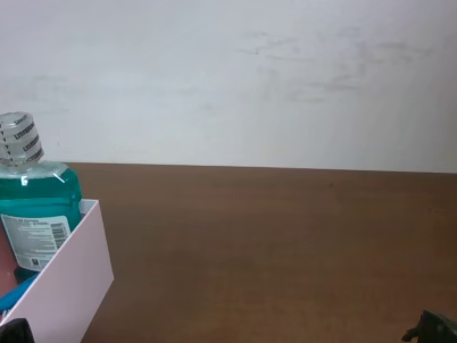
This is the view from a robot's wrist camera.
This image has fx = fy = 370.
Should you shift left or right to be lined up with the cap at column 14, row 132? Format: JSON Answer: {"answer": "left"}
In the wrist image, what vertical offset does the cap at column 14, row 132 have from the end effector's pointing axis, in centimeters? Format: JSON Count down as positive. Answer: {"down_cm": -0.7}
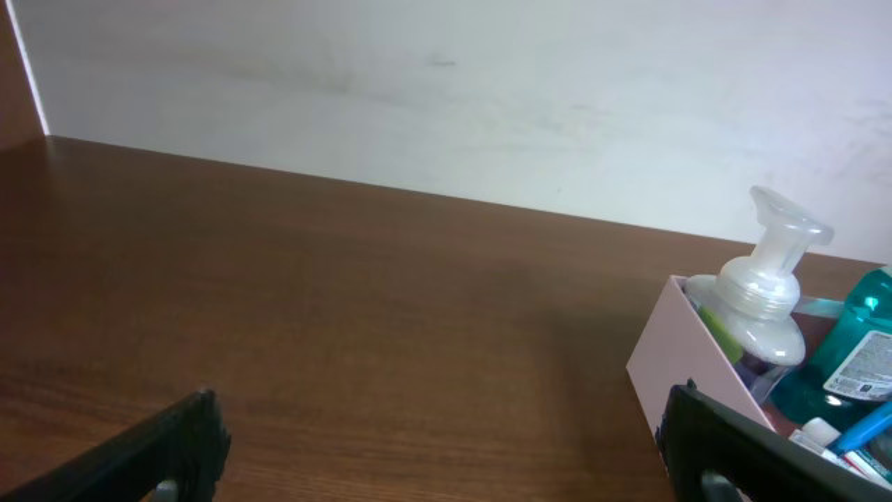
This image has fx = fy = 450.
Should you shift left or right to be lined up with the teal bottle? Format: JSON Answer: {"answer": "right"}
